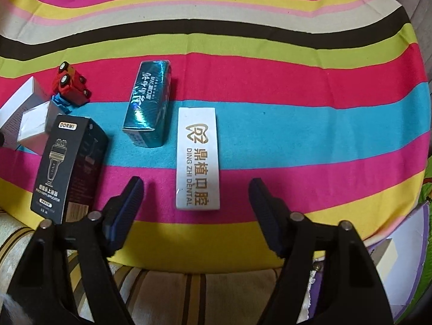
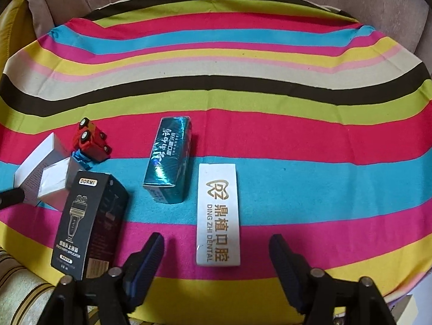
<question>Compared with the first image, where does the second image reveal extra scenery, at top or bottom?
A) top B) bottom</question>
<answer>A</answer>
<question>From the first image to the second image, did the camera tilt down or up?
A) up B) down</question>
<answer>A</answer>
